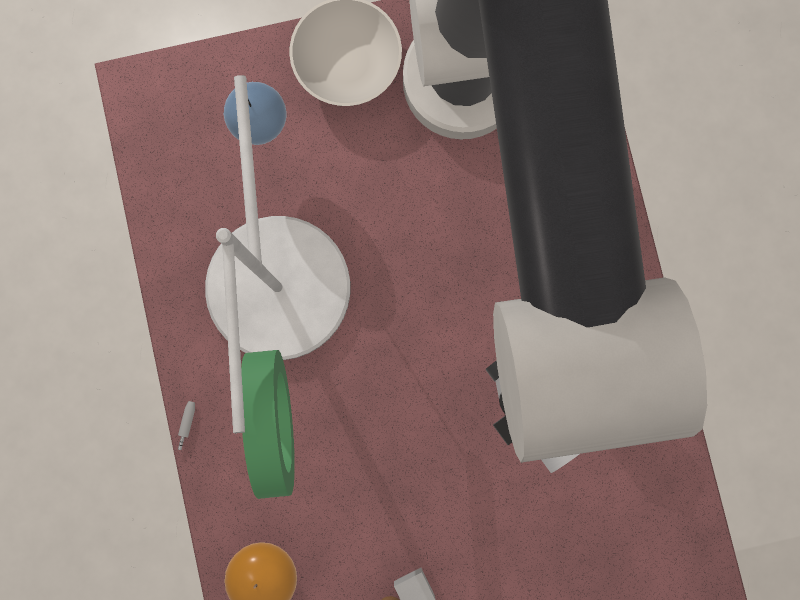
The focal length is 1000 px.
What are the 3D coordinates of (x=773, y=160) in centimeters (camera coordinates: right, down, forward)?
(64.7, -24.2, 172.8)

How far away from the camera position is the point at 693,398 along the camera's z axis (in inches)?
21.41

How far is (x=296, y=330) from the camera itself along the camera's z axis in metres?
1.005

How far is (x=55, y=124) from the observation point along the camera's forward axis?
5.687 feet

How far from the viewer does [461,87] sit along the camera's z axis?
0.950m

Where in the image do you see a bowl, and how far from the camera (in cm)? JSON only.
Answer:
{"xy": [345, 51], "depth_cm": 104.5}

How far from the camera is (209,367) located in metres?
1.015

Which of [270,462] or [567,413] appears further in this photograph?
[270,462]

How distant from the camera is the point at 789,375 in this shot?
66.49 inches

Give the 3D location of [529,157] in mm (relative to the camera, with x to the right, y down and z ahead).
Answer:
(71, -78, 549)

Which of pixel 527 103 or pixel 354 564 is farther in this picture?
pixel 354 564

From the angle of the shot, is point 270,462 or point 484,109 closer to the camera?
point 270,462

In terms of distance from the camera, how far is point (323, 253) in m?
1.013

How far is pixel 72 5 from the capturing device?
1756mm

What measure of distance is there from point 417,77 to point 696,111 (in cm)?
88.7

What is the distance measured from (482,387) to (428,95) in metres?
0.301

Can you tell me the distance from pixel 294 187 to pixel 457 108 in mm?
186

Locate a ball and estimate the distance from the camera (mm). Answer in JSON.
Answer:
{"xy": [260, 113], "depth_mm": 933}

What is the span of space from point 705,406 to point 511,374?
107 millimetres
